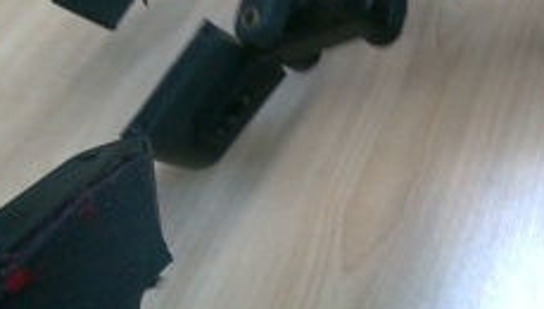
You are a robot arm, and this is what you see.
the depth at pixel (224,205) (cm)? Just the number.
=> 22
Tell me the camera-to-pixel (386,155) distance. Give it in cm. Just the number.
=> 22
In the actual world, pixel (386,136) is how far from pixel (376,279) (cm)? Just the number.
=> 6
